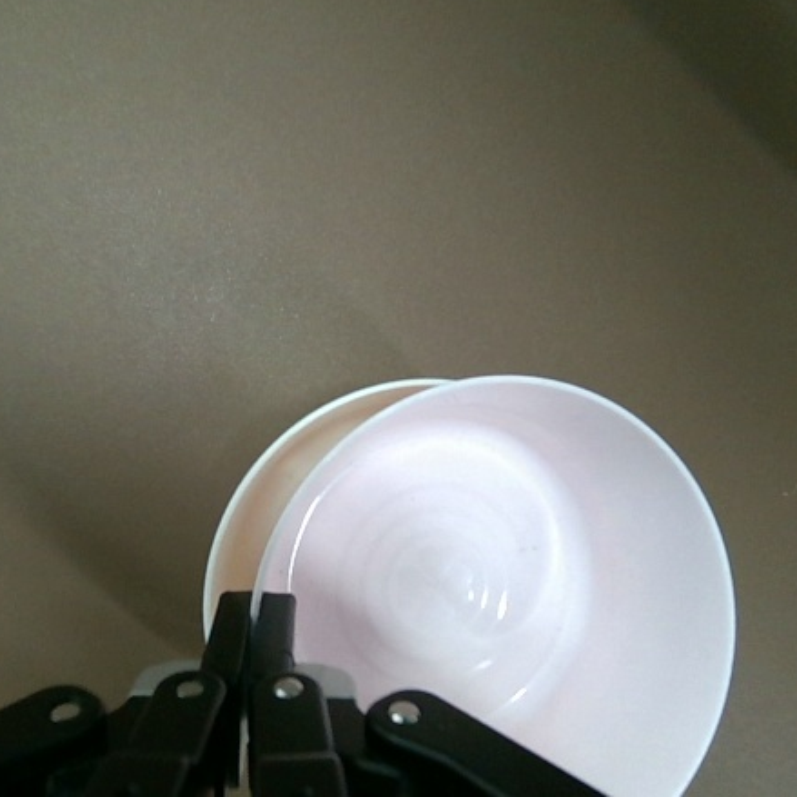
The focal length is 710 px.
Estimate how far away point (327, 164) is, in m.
0.220
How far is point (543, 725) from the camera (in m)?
0.185
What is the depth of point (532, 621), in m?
0.196
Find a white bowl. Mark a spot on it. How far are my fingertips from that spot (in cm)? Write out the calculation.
Where the fingertips would meet: pixel (255, 635), depth ≈ 16.4 cm
White bowl: pixel (501, 547), depth ≈ 19.6 cm
Forward = object depth - fingertip depth = 19.6 - 16.4 = 3.2 cm
Right of the fingertips ≈ 6.7 cm
Down from the fingertips ≈ -1.2 cm
Distance = √(forward² + right² + down²) = √(3.2² + 6.7² + (-1.2)²) = 7.5 cm
